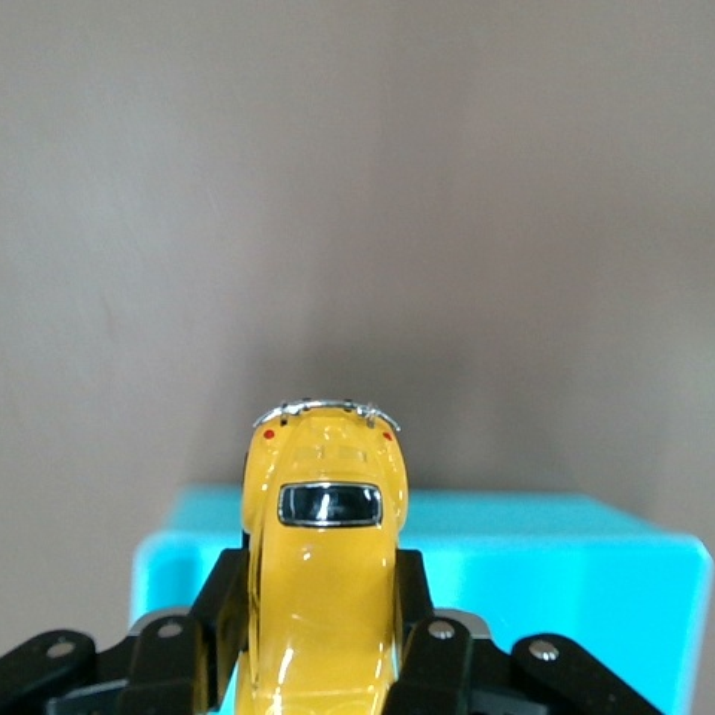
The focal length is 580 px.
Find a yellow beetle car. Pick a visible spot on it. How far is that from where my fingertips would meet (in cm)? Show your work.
Where the fingertips would meet: at (319, 582), depth ~ 16.4 cm
Yellow beetle car: at (326, 480), depth ~ 14.3 cm
Ahead = object depth - fingertip depth = 14.3 - 16.4 = -2.1 cm
Right of the fingertips ~ 0.3 cm
Down from the fingertips ~ -3.3 cm
Straight-line distance = sqrt(ahead**2 + right**2 + down**2) = sqrt((-2.1)**2 + 0.3**2 + (-3.3)**2) = 3.9 cm
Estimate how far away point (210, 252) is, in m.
0.352
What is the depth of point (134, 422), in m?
0.353
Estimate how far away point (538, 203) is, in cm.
39.5
